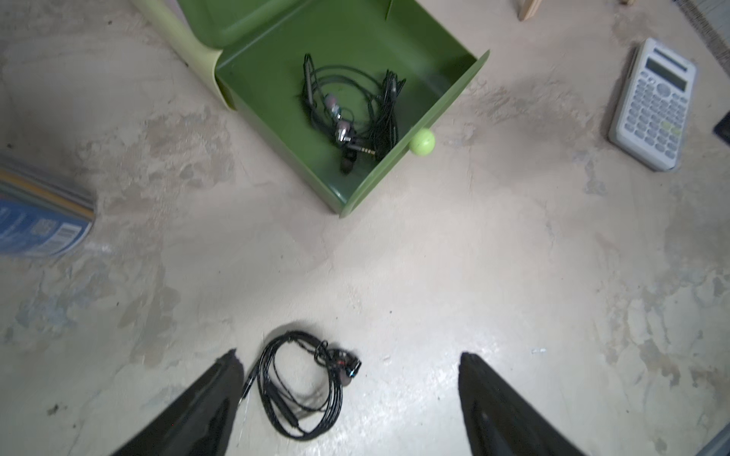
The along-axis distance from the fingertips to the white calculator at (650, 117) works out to 26.4 centimeters.
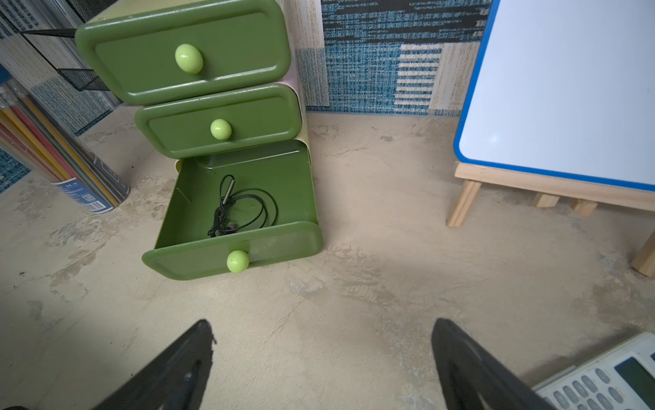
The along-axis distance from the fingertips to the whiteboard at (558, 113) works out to 15.9 centimeters.
